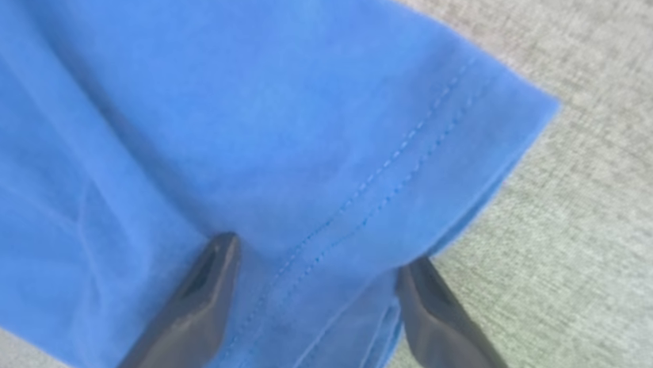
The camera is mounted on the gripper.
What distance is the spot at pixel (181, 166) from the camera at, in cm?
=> 10.0
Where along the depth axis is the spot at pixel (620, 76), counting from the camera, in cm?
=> 8.5
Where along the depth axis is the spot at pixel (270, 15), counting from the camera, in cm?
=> 9.0
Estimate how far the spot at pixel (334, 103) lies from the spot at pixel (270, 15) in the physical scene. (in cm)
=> 2.4
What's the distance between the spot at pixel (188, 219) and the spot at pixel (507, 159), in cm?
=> 7.9
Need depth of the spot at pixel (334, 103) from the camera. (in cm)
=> 9.2
